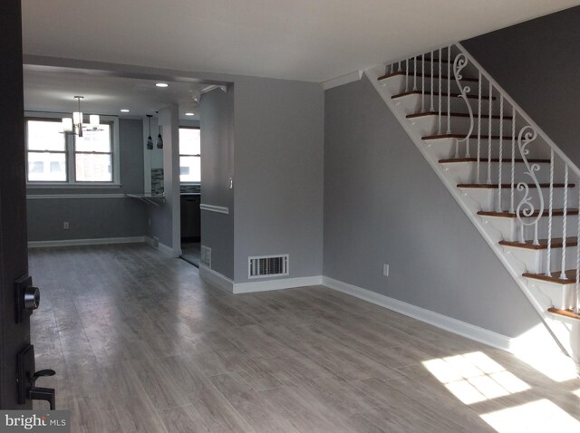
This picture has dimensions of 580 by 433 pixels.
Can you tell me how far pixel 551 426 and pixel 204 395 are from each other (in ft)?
6.03

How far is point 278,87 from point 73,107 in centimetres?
440

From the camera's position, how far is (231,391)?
2.91 metres

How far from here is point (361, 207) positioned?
200 inches

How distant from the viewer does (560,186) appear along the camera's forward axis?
407cm

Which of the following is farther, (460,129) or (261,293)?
(261,293)

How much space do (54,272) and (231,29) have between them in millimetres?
4458

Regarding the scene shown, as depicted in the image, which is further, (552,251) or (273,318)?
(273,318)

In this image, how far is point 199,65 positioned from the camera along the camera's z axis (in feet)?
15.4

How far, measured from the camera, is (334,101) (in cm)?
543

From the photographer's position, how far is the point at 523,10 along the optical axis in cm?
318

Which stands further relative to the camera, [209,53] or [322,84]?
[322,84]

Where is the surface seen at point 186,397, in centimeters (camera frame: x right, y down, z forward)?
(-59, 103, 283)

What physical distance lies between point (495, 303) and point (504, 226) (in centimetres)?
56

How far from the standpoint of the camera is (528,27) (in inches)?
178

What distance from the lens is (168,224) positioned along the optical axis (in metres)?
7.90

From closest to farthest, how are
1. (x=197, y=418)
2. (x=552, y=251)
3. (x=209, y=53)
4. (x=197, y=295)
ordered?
(x=197, y=418) → (x=552, y=251) → (x=209, y=53) → (x=197, y=295)

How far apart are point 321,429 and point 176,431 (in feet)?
2.34

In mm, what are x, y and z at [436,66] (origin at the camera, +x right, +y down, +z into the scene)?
(1502, -1539, 5105)

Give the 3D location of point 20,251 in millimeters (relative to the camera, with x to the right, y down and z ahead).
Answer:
(-523, 68, 965)

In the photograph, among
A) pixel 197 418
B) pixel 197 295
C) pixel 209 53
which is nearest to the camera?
pixel 197 418

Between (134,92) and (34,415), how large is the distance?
6047mm

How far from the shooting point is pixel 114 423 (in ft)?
8.25
